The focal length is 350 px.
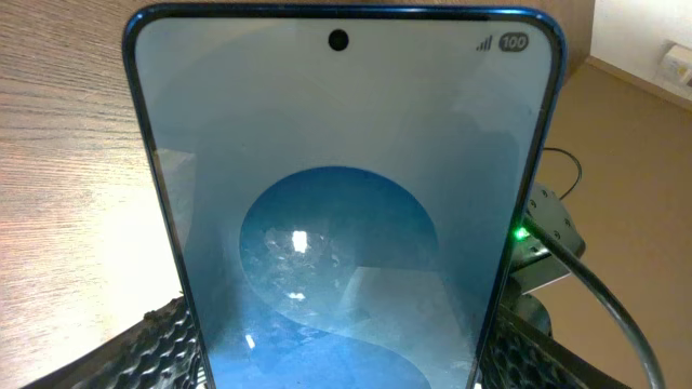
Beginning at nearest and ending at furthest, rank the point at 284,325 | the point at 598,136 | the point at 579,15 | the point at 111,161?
the point at 284,325, the point at 111,161, the point at 579,15, the point at 598,136

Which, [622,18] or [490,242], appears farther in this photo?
[622,18]

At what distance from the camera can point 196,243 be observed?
0.257 feet

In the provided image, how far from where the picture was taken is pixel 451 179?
7.0 centimetres

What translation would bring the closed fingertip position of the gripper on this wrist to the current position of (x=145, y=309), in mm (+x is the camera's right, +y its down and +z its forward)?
(-197, 79, 247)

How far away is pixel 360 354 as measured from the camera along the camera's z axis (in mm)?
91

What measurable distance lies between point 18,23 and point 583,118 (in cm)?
99.3

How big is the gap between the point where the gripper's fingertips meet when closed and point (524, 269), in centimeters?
21.2

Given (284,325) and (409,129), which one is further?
(284,325)

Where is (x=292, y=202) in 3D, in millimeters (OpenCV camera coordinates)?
(-11, 2, 74)

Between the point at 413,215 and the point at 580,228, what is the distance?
3.052ft

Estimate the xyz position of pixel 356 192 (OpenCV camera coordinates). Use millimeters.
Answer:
(2, 0, 72)

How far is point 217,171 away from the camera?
0.233 ft

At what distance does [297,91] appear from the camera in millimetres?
64

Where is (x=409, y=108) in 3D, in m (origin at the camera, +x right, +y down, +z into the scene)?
(0.011, -0.016, 0.064)

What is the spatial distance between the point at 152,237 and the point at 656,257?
3.122 feet

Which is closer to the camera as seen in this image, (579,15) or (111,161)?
(111,161)

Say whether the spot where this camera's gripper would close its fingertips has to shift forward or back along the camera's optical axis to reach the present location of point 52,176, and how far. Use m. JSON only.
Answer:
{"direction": "forward", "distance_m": 0.108}

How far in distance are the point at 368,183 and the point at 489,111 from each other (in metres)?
0.026

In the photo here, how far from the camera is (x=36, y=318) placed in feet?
0.858

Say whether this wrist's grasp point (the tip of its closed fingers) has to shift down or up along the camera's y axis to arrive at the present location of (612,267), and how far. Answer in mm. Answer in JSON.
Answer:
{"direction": "down", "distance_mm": 131}

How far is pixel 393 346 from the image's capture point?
89mm

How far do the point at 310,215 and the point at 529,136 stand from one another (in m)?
0.045

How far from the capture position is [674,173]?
73.9 cm

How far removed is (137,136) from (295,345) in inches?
7.62

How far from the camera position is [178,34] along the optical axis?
0.060m

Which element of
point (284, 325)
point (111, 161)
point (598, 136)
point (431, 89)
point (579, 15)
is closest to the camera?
point (431, 89)
